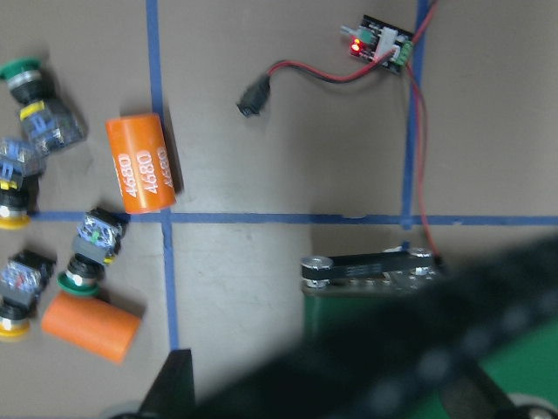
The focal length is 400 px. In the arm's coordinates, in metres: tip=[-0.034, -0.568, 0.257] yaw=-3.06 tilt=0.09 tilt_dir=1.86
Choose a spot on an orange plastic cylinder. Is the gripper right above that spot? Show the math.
Orange plastic cylinder: pixel (136, 140)
Where the gripper would land: (290, 218)
Offset right in the image ≈ -0.134 m
Offset up in the image ≈ 0.082 m
Image right, in the arm's axes = (cos(yaw), sin(yaw)) = (cos(-3.06), sin(-3.06)) = (-0.997, -0.082)
Image up, in the arm's axes = (-sin(yaw), cos(yaw)) = (0.082, -0.997)
Move = offset right · image right + offset up · image up = -0.134 · (-0.997, -0.082) + 0.082 · (0.082, -0.997) = (0.140, -0.071) m
Goal = tip + move = (-0.034, -0.568) + (0.140, -0.071) = (0.106, -0.639) m
Length of the move = √(0.140² + (-0.071)²) = 0.157 m
Lined up (within 0.02 m)? 0.157 ≥ 0.02, so no
